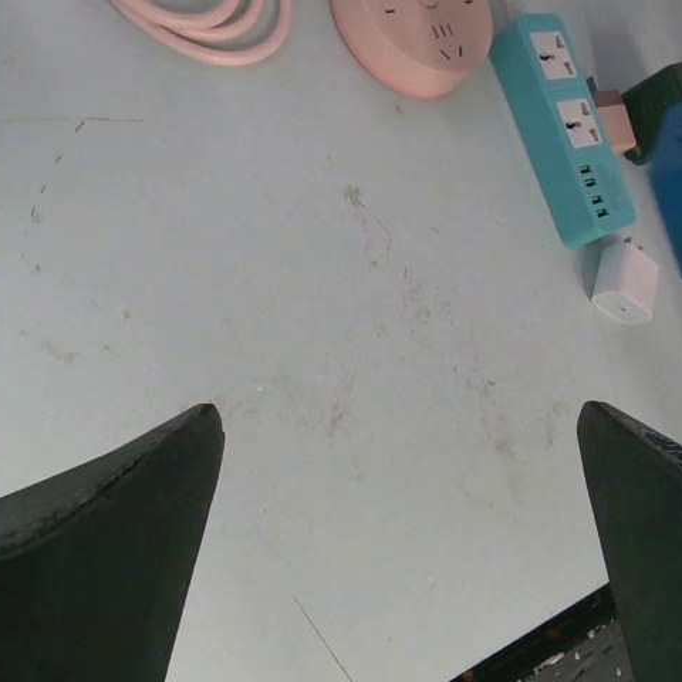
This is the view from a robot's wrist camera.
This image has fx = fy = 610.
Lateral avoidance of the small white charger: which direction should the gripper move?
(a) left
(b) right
(a)
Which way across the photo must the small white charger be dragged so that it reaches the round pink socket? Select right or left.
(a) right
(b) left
(b)
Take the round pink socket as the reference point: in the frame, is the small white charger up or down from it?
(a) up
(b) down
(b)
